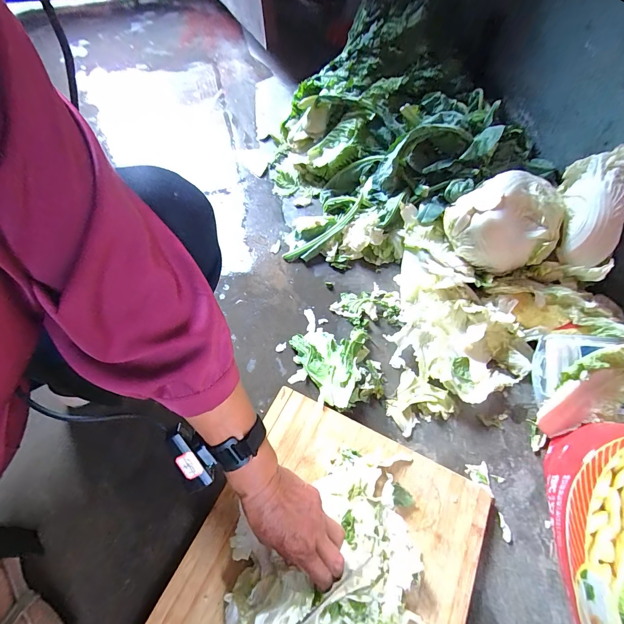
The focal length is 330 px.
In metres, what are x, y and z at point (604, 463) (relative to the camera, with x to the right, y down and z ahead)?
(0.351, 0.182, 0.392)

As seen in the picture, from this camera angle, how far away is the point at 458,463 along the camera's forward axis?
1.738 ft

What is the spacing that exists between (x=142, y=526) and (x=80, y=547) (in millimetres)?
84

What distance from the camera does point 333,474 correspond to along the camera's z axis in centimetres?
50.0

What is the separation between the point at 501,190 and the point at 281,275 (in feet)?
1.47

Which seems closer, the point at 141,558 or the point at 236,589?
the point at 236,589

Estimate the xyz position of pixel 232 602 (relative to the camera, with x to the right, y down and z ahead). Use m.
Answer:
(-0.099, 0.362, 0.411)

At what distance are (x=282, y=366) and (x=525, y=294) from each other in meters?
0.47

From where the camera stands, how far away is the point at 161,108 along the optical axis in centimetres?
129.2

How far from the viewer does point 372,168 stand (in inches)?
30.86

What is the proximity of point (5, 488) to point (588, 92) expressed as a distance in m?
1.25

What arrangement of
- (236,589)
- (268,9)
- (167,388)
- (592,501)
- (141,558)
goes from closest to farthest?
1. (167,388)
2. (592,501)
3. (236,589)
4. (141,558)
5. (268,9)

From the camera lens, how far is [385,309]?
0.67 m

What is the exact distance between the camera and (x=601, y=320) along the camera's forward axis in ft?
1.87

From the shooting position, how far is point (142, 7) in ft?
4.70

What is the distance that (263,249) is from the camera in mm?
781

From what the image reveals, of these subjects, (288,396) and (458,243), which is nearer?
(288,396)

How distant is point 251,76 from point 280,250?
0.86 metres

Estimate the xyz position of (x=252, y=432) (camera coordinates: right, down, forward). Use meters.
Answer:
(-0.062, 0.125, 0.341)

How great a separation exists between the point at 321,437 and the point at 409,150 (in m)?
0.63

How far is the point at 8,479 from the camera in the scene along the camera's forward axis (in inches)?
20.66

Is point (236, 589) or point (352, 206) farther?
point (352, 206)

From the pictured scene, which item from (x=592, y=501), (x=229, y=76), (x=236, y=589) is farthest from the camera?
(x=229, y=76)
